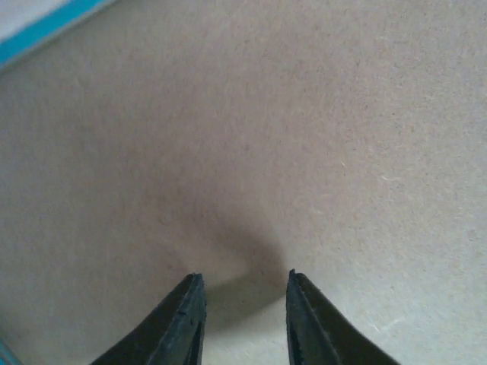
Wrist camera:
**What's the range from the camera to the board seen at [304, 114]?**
4.2 inches

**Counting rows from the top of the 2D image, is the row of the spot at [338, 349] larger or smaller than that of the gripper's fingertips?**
Larger

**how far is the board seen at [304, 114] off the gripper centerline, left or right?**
Right by 0.8 inches

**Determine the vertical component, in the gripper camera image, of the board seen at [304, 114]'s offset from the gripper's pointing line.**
Up by 1.9 inches

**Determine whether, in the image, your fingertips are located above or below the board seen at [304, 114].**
Below

